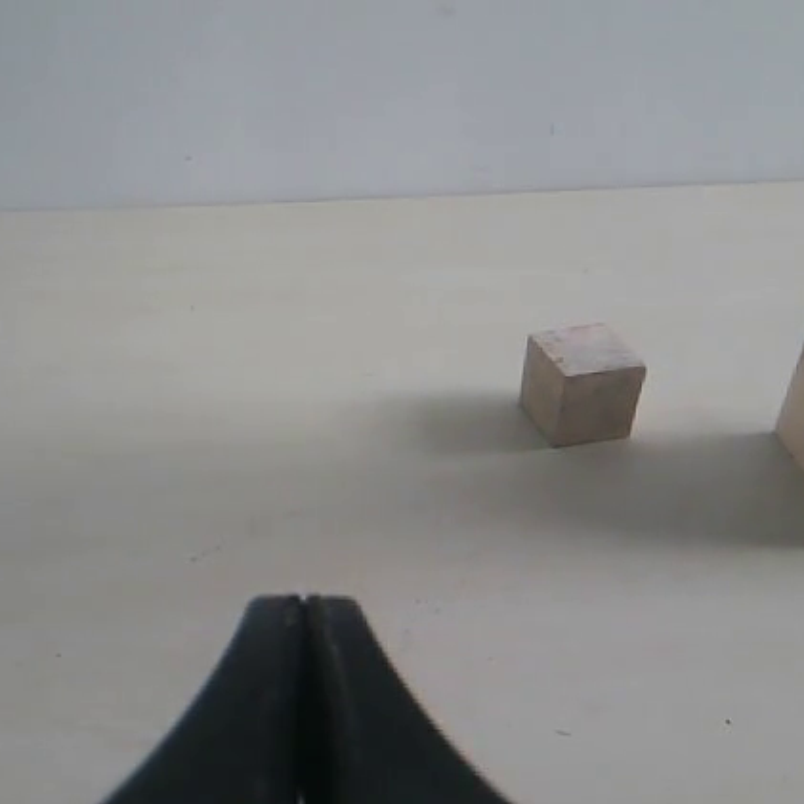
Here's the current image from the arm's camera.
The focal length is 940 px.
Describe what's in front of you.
I see a pale, slightly marked surface with a plain light wall behind it. A small wooden block sits right of centre, and part of another wooden object shows at the right edge. The dark tips of my gripper are at the bottom of the view.
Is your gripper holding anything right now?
No, it's empty.
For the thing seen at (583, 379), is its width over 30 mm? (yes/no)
Yes
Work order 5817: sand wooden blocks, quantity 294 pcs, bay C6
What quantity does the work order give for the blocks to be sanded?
294 pcs
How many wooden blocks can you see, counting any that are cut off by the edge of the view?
Two.
